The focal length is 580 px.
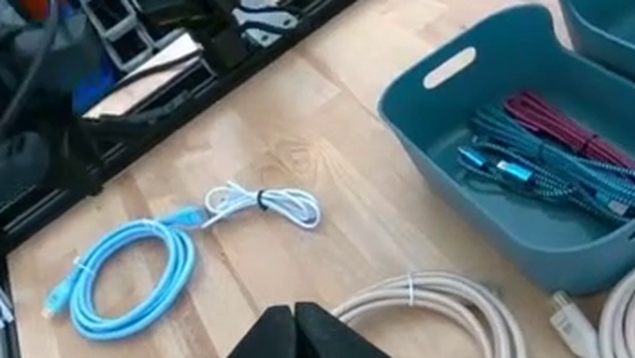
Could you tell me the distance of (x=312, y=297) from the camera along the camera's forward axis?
0.46m

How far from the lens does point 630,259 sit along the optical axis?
0.37 meters

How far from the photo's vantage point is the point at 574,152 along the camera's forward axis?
17.89 inches

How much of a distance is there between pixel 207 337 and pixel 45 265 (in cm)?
26.0

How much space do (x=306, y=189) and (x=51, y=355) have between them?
0.967 ft

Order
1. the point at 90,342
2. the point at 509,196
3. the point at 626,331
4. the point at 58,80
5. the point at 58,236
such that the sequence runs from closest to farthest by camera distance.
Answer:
the point at 626,331 → the point at 58,80 → the point at 509,196 → the point at 90,342 → the point at 58,236

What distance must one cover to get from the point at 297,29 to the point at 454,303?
41.2 cm

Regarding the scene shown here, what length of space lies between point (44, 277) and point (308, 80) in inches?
14.41

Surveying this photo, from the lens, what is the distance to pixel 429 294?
16.18 inches

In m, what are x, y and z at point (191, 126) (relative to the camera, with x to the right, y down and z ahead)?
(-0.151, -0.062, 0.683)

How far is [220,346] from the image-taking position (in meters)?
0.46

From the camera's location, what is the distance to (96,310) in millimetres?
540

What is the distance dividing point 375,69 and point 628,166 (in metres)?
0.27

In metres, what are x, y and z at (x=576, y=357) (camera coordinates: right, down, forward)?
(0.154, 0.108, 0.366)

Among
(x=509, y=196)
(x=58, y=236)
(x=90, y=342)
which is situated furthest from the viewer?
(x=58, y=236)

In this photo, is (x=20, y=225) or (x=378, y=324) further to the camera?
(x=20, y=225)

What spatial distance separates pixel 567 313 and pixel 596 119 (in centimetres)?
17.0

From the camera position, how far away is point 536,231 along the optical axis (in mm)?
430

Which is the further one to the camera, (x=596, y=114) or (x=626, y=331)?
(x=596, y=114)

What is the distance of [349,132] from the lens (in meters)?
0.57

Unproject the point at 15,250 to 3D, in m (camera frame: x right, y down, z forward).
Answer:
(-0.366, 0.086, 0.654)

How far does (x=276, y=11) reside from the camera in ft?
2.35
